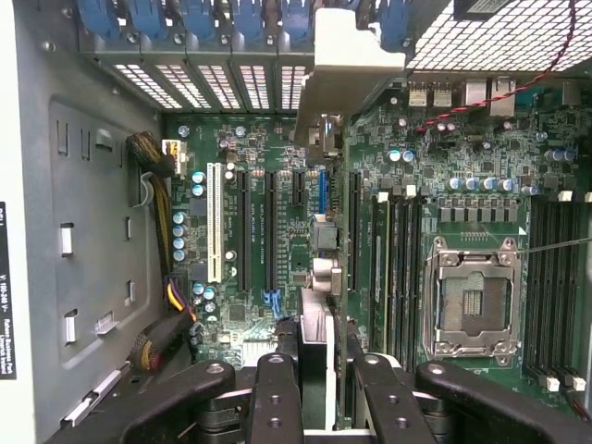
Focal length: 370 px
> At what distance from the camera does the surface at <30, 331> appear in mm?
132
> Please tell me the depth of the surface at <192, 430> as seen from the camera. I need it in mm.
95
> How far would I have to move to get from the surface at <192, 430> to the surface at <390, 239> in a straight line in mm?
211
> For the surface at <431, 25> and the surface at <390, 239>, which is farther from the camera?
surface at <390, 239>
